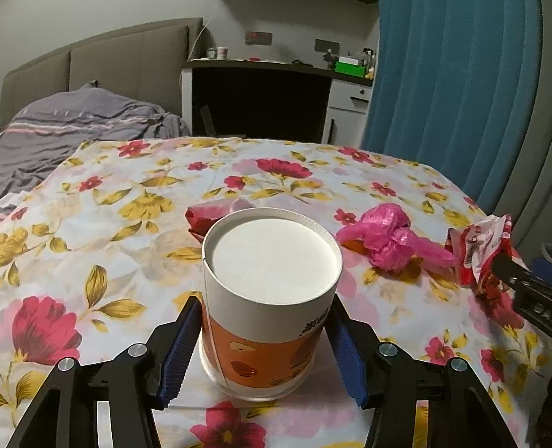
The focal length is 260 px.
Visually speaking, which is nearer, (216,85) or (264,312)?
(264,312)

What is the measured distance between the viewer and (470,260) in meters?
0.206

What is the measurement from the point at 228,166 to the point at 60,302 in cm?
28.2

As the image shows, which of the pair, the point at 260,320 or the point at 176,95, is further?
the point at 176,95

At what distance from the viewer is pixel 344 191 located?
0.339 meters

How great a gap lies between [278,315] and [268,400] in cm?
7.3

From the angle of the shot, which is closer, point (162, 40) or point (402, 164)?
point (402, 164)

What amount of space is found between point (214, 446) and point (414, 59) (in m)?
1.144

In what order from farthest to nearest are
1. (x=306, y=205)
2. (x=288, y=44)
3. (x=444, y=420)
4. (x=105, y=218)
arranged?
(x=288, y=44) → (x=306, y=205) → (x=105, y=218) → (x=444, y=420)

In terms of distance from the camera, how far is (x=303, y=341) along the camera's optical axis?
0.092m

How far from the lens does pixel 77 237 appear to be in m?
0.205

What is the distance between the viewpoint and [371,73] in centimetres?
124.6

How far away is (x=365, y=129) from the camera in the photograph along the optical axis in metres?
1.185

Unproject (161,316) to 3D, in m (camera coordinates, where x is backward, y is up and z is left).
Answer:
(-0.156, -0.063, 0.078)

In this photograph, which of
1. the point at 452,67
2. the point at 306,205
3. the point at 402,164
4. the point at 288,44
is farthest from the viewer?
the point at 288,44

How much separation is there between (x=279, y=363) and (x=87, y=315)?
148 millimetres

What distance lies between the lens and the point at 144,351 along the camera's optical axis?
6.6cm

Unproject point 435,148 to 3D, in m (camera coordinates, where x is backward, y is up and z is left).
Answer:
(-0.704, 0.253, -0.527)

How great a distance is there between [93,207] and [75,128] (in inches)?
44.12

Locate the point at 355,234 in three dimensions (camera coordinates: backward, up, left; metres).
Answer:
(-0.225, -0.009, -0.072)

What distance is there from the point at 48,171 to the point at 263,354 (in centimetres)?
85.4

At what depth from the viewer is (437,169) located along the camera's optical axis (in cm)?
69.9

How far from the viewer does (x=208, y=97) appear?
1347 mm
